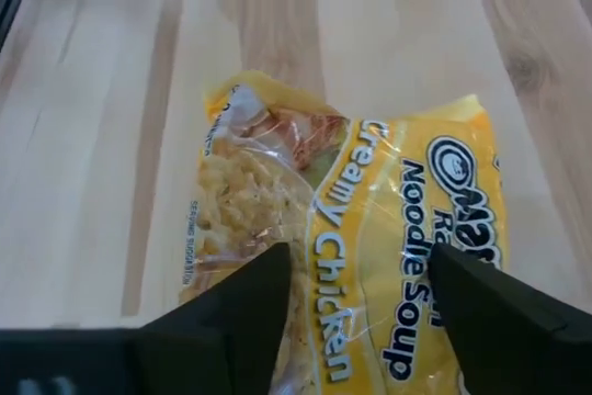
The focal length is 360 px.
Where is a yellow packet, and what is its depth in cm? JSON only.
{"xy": [361, 190], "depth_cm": 9.3}
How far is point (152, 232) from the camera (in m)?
0.129
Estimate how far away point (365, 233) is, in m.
0.091
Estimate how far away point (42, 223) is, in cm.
13.7
